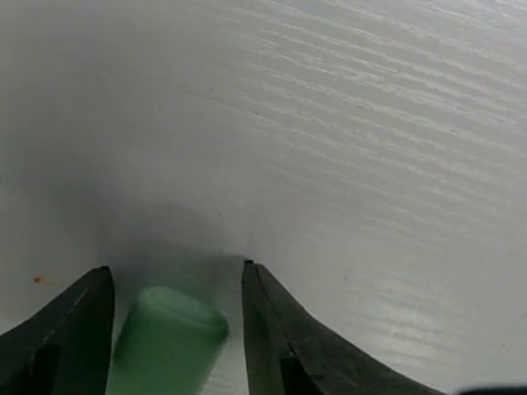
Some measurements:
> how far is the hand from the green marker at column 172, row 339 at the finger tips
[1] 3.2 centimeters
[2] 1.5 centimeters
2
